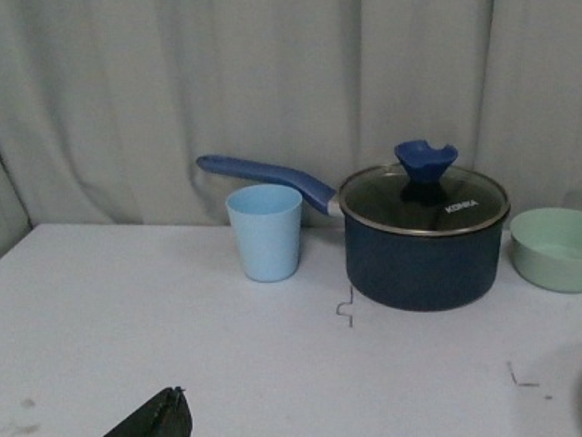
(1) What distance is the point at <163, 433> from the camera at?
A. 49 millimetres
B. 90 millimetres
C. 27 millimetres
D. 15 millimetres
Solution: B. 90 millimetres
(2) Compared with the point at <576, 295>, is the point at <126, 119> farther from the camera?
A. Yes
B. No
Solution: A. Yes
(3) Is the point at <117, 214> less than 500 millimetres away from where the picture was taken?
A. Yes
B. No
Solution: B. No
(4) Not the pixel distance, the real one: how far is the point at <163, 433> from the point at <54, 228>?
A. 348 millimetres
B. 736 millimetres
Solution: B. 736 millimetres
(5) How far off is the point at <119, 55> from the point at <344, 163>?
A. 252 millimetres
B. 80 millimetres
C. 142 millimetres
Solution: A. 252 millimetres
